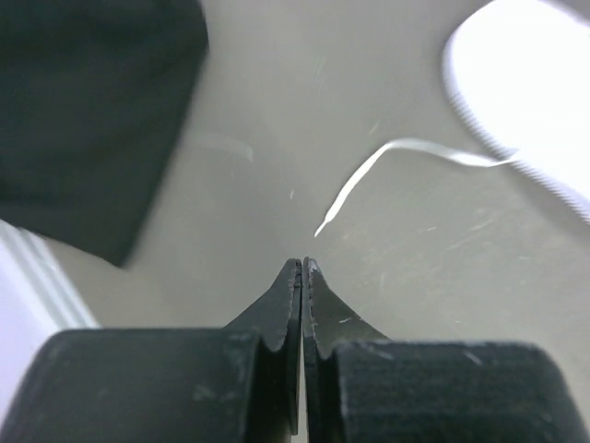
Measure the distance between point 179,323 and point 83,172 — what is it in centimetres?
17.8

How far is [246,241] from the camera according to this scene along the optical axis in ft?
1.190

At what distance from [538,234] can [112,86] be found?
0.437 metres

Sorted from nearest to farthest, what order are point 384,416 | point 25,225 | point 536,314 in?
1. point 384,416
2. point 536,314
3. point 25,225

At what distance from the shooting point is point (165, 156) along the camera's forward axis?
367 millimetres

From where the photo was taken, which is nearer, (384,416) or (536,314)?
(384,416)

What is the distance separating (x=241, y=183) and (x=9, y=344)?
27.6 centimetres

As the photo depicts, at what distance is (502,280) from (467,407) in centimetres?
36.6

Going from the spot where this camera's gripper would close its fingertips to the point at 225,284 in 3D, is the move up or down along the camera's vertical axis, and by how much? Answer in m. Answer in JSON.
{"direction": "down", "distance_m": 0.044}

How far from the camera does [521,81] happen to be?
29.7cm

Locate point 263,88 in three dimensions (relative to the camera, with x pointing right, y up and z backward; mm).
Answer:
(-37, 137, -368)

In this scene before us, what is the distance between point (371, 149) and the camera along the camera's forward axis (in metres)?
0.358

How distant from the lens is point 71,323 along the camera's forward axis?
0.372 meters

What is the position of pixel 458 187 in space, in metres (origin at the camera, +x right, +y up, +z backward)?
(0.156, 0.034, -0.351)

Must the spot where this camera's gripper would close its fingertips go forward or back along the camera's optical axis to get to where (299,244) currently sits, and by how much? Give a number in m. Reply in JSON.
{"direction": "forward", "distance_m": 0.210}

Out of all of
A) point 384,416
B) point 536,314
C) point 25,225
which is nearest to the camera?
point 384,416

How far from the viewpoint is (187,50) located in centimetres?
35.4

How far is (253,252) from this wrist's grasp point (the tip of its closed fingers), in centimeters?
21.8

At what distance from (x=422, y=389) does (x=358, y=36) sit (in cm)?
39.3

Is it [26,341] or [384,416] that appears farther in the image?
[26,341]

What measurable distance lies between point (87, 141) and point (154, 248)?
0.404 ft

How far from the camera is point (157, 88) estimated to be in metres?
0.353

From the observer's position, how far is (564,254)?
0.342m

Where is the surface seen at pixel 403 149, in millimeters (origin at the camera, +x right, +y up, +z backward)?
(103, 71, -356)

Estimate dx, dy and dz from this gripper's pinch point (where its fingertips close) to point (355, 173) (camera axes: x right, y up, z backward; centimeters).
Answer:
(5.4, 6.7, -20.9)

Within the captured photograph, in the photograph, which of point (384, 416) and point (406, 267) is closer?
point (384, 416)

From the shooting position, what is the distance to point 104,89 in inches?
13.60
